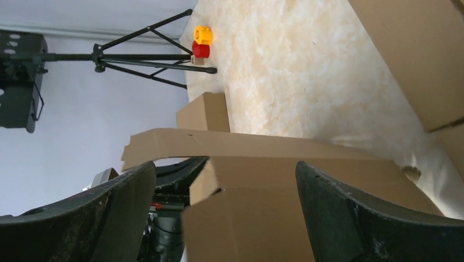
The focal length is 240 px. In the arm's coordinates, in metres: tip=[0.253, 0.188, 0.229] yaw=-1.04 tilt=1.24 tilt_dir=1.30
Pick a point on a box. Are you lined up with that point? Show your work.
Box: pixel (415, 27)
Spot straight below the gripper: (410, 142)
Offset right in the image ≈ 0.013 m
Offset up in the image ≈ 0.107 m
Image right, in the arm's axes = (cos(yaw), sin(yaw)) = (cos(-1.04), sin(-1.04)) = (0.506, -0.862)
Image up, in the arm's axes = (-sin(yaw), cos(yaw)) = (0.862, 0.506)
Move = offset right * image right + offset up * image up = 0.013 * (0.506, -0.862) + 0.107 * (0.862, 0.506) = (0.099, 0.043) m
Target = tip + move = (0.253, 0.188) + (0.099, 0.043) = (0.352, 0.231) m
Length of the move = sqrt(0.099^2 + 0.043^2) = 0.108 m
Lined up (within 0.02 m)? 0.108 >= 0.02, so no
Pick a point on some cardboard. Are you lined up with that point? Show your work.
Cardboard: pixel (450, 135)
Spot straight below the gripper: (410, 142)
Offset right in the image ≈ 0.045 m
Offset up in the image ≈ 0.015 m
Image right, in the arm's axes = (cos(yaw), sin(yaw)) = (cos(-1.04), sin(-1.04)) = (0.506, -0.862)
Image up, in the arm's axes = (-sin(yaw), cos(yaw)) = (0.862, 0.506)
Move = offset right * image right + offset up * image up = 0.045 * (0.506, -0.862) + 0.015 * (0.862, 0.506) = (0.036, -0.031) m
Target = tip + move = (0.253, 0.188) + (0.036, -0.031) = (0.289, 0.157) m
Length of the move = sqrt(0.036^2 + (-0.031)^2) = 0.048 m
Lined up (within 0.02 m)? 0.048 >= 0.02, so no
